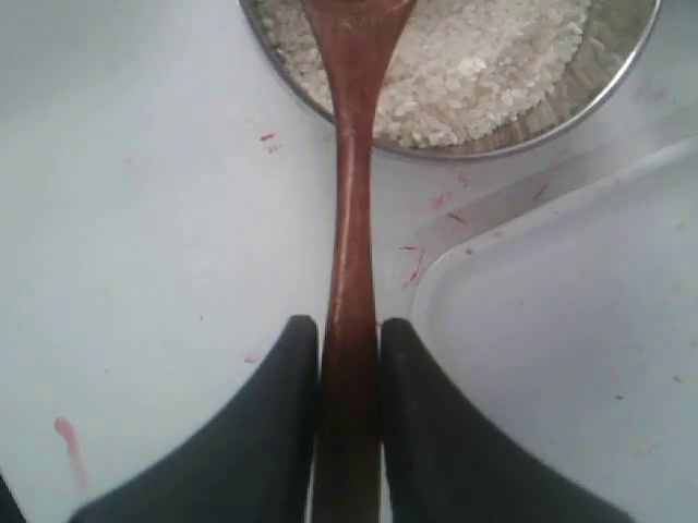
| measured depth of the spot at pixel (579, 165) | 24.1 cm |
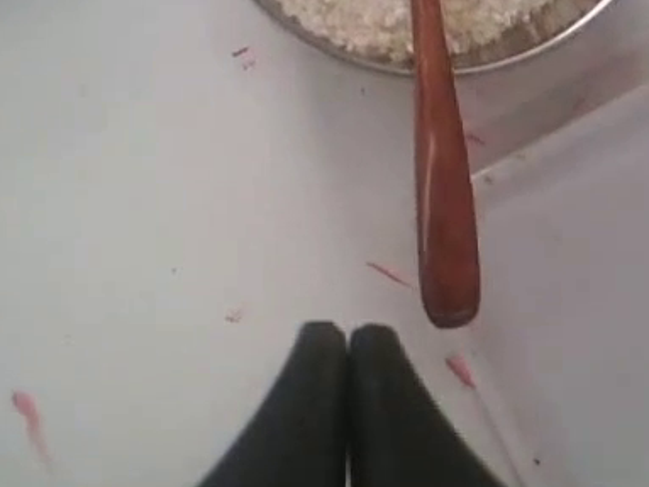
| measured depth of the spot at pixel (576, 265) | 29.7 cm |
